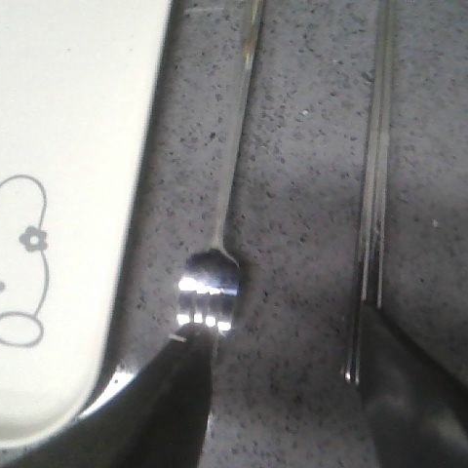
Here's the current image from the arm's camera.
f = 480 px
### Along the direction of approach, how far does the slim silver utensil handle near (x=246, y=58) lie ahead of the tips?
Approx. 152 millimeters.

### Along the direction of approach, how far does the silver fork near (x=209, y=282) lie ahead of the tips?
Approx. 87 millimeters.

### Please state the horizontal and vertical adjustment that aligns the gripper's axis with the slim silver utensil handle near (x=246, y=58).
20 millimeters left, 64 millimeters up.

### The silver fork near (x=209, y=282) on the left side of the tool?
Yes.

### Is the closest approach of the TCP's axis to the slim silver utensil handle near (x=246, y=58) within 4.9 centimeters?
No.

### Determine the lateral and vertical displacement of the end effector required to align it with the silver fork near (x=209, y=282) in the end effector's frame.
34 millimeters left, 26 millimeters down.

